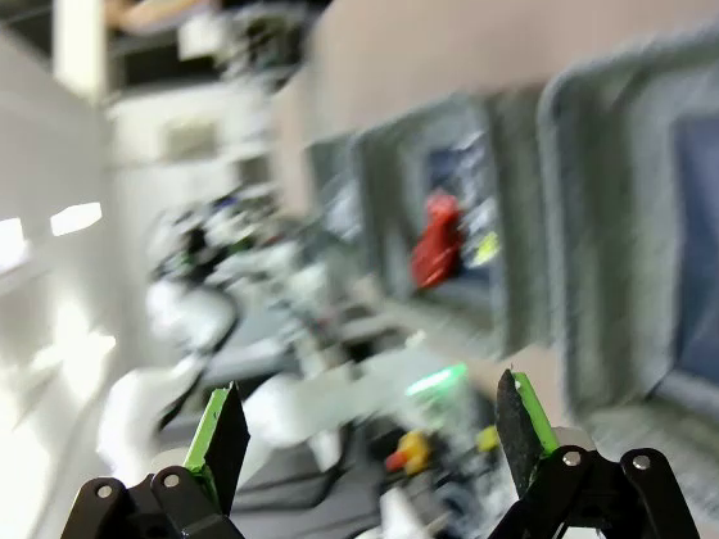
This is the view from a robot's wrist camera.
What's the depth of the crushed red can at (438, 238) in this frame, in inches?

Roughly 20.0 in from the viewpoint.

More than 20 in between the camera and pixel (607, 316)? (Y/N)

N.

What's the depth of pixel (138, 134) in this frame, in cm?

Roughly 495.3 cm.

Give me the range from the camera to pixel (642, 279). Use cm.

Pixel (642, 279) sits about 27.5 cm away.

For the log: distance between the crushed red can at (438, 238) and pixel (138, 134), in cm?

My estimate is 542.1 cm.

